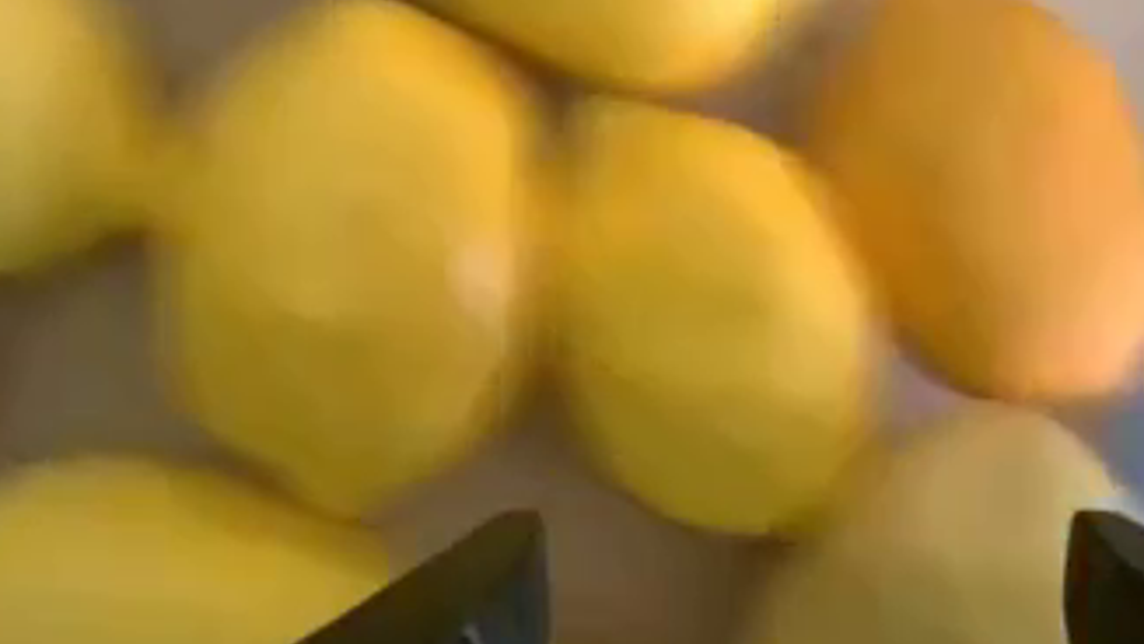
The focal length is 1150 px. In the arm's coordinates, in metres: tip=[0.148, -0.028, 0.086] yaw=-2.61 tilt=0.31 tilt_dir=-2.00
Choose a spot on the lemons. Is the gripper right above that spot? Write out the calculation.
Lemons: pixel (694, 316)
Where the gripper would land: (688, 429)
Error right in the image ≈ 0.001 m
Error up in the image ≈ 0.016 m
Image right, in the arm's axes = (cos(yaw), sin(yaw)) = (cos(-2.61), sin(-2.61)) = (-0.862, -0.507)
Image up, in the arm's axes = (-sin(yaw), cos(yaw)) = (0.507, -0.862)
Move = error right × image right + error up × image up = 0.001 × (-0.862, -0.507) + 0.016 × (0.507, -0.862) = (0.007, -0.014) m
New position = tip + move = (0.148, -0.028) + (0.007, -0.014) = (0.155, -0.042) m
Length of the move = √(0.007² + (-0.014)²) = 0.016 m
Lined up (within 0.02 m)? 0.016 < 0.02, so yes
